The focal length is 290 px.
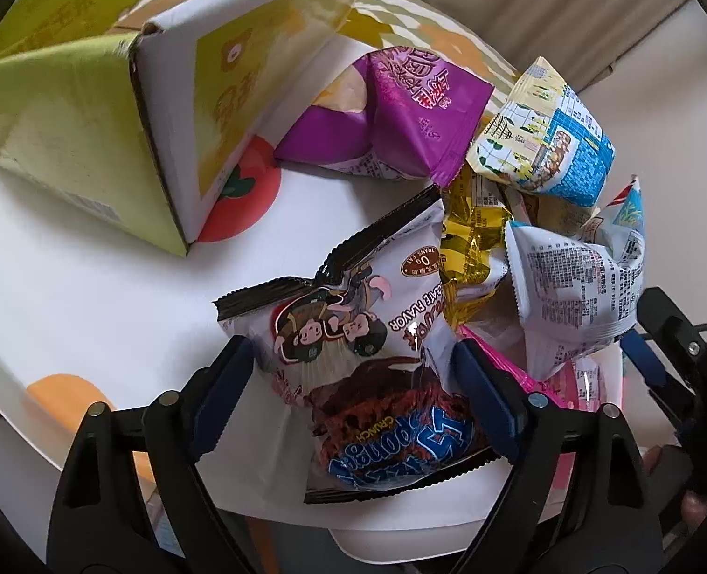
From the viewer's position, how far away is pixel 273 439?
0.421 feet

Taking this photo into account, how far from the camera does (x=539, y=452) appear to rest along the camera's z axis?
4.7 cm

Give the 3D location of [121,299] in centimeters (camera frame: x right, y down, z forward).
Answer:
(-12.0, 0.9, 11.2)

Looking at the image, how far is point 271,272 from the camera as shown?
0.15m

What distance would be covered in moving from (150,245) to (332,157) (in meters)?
0.11

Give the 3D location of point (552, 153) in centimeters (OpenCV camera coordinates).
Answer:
(9.5, -6.1, 10.0)

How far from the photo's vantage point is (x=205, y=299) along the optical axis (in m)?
0.13

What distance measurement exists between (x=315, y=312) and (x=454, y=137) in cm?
9.3

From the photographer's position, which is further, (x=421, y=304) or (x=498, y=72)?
(x=498, y=72)

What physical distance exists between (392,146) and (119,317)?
0.512ft

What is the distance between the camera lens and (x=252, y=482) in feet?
0.39

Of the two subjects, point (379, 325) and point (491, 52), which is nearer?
point (379, 325)

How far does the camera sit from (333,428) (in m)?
0.08

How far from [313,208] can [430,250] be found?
3.65 inches

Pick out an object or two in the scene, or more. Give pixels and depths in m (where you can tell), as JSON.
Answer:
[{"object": "white table", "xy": [98, 296]}, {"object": "purple packet", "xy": [392, 114], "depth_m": 0.103}, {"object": "white chocolate sponge-crunch packet", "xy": [355, 352], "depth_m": 0.082}, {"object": "yellow-green cardboard box", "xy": [89, 118]}, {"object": "gold packet", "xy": [472, 239], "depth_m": 0.130}]

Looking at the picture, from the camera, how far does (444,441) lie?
7.9 centimetres

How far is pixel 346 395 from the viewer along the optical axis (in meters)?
0.08

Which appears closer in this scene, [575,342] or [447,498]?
[575,342]
